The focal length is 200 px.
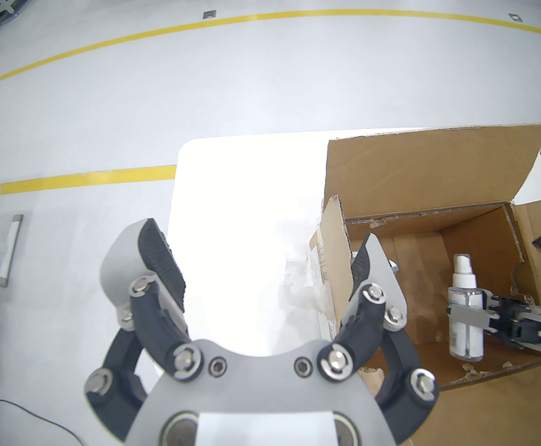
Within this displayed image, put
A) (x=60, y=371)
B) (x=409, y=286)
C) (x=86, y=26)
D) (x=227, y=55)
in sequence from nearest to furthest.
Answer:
1. (x=409, y=286)
2. (x=60, y=371)
3. (x=227, y=55)
4. (x=86, y=26)

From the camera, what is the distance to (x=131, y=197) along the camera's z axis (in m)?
1.223

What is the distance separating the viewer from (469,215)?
0.325 m

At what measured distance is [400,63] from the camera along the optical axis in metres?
1.336

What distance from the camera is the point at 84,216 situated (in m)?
1.219

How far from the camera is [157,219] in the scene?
3.833 ft

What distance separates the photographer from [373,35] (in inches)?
56.23

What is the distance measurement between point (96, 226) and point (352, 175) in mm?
1473

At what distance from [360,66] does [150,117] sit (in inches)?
59.88

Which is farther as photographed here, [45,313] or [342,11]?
[342,11]

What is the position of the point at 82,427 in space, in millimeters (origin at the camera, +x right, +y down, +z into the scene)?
(-929, 1043, 889)

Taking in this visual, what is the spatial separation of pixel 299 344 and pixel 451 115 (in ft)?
5.480

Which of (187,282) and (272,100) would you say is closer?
(187,282)

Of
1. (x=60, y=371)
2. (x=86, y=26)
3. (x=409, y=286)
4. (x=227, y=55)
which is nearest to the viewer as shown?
(x=409, y=286)

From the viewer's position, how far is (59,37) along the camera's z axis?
1777 millimetres

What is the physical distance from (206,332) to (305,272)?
24.4cm

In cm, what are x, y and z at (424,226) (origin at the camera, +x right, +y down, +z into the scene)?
(30.7, 0.3, 37.0)

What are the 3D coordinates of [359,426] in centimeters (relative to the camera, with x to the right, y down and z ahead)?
(2.6, 5.5, 5.0)

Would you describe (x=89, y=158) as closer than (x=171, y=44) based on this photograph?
Yes

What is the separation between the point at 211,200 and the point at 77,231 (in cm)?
124.8

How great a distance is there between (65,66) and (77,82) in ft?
1.115

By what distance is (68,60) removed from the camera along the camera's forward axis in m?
1.644

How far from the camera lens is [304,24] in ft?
4.934
